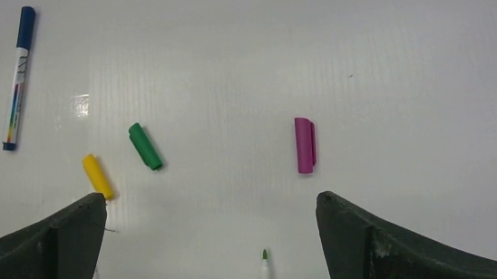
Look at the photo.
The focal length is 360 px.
Q: If every pixel's y is replaced by the image height minus y, which side of the blue cap at (28, 13) does the purple cap at (304, 126) land on, right or left?
A: right
Q: If the robot exchanged the positions of the blue cap at (28, 13) and the purple cap at (304, 126), would the purple cap at (304, 126) appear on the right or left of the blue cap at (28, 13)?
A: left
